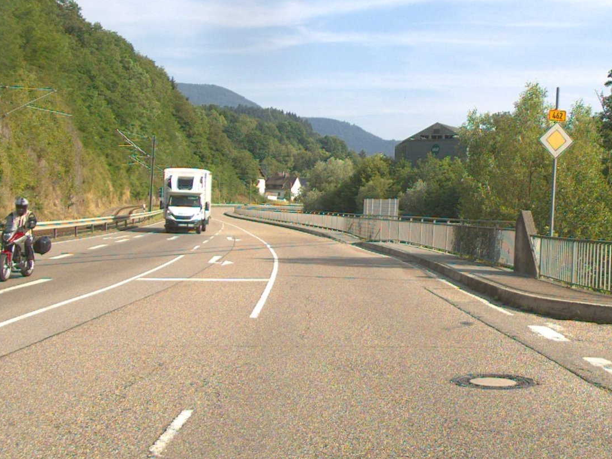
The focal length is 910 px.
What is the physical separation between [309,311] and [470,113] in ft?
47.7

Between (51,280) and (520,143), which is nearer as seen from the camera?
(51,280)

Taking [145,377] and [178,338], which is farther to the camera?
[178,338]

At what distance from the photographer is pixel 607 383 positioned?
844 centimetres

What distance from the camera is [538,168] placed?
25.2m

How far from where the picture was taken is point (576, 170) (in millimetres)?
24153

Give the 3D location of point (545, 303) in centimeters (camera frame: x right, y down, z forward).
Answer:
(393, 116, 1463)

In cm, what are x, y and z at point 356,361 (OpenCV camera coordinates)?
(54, 134, 971)

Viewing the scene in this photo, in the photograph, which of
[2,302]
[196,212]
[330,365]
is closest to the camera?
[330,365]

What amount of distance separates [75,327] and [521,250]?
11781 millimetres

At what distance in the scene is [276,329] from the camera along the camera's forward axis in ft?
41.4

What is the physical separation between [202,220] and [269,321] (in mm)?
42974

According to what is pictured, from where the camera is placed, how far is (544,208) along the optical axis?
2426cm

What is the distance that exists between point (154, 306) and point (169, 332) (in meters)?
3.49

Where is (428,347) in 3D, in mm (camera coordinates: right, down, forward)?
(1470, 1346, 10833)

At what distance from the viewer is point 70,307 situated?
15374mm

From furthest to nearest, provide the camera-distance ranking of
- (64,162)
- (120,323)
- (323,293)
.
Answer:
(64,162), (323,293), (120,323)

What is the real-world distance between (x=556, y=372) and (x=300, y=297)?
357 inches

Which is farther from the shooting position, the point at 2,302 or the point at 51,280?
the point at 51,280

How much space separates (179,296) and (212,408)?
10631mm

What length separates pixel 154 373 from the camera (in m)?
9.12

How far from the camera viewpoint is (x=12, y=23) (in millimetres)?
78098

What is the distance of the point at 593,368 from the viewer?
9.16 m
